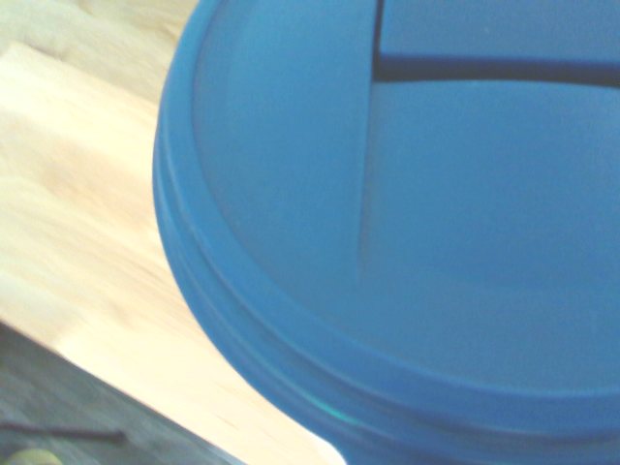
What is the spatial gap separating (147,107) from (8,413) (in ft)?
2.791

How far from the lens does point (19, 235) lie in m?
0.446

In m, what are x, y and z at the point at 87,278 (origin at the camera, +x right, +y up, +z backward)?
(-0.164, -0.038, -0.433)

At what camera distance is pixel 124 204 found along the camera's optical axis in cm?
44.8

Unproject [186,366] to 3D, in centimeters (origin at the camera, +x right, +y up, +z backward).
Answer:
(-8.7, -9.7, -41.0)

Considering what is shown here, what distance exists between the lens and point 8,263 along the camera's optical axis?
1.443ft

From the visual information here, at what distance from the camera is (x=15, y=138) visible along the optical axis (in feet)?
1.544

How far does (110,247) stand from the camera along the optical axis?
439 millimetres

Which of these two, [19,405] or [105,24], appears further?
[19,405]

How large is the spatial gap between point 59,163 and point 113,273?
0.336ft

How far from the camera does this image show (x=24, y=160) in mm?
464

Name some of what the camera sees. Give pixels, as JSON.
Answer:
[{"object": "blurred blue lid", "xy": [407, 212]}]

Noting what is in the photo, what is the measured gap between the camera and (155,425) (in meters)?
1.037

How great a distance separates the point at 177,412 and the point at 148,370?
0.036 metres

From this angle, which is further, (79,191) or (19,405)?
(19,405)

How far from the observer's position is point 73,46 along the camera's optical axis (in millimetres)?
491

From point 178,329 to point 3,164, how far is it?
0.196 metres
